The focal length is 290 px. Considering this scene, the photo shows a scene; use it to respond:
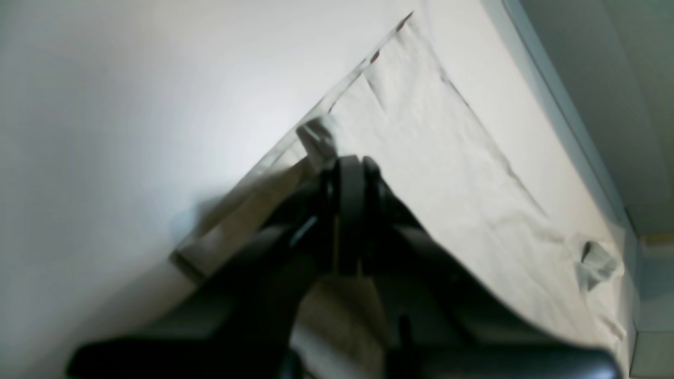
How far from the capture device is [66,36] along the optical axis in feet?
0.49

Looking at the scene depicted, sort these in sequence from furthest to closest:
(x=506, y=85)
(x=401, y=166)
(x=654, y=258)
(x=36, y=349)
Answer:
(x=654, y=258)
(x=506, y=85)
(x=401, y=166)
(x=36, y=349)

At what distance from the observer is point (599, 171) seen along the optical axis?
1.846ft

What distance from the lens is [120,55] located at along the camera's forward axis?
163 millimetres

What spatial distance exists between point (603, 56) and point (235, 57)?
59.4 cm

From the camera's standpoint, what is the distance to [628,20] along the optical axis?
425 mm

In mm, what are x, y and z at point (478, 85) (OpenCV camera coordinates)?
(176, -140, 371)

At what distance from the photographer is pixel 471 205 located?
0.31 meters

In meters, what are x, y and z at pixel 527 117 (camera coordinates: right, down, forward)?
(0.281, -0.115, 0.432)

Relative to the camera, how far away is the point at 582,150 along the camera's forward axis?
531 mm

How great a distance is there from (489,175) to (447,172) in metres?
0.08

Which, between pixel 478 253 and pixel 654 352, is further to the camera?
pixel 654 352

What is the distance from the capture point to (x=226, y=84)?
0.19m

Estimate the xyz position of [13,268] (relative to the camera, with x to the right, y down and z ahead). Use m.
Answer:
(-0.148, 0.034, 0.125)

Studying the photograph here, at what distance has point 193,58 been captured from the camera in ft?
0.60

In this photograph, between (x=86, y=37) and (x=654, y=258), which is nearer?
(x=86, y=37)

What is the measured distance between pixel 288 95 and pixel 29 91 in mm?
141

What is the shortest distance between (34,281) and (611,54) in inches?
28.57

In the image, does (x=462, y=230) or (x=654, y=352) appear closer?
(x=462, y=230)

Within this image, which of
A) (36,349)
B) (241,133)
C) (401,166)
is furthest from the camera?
(401,166)

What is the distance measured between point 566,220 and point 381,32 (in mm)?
398

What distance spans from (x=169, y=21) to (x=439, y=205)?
0.26 m

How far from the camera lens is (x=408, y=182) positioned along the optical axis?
26.6 centimetres
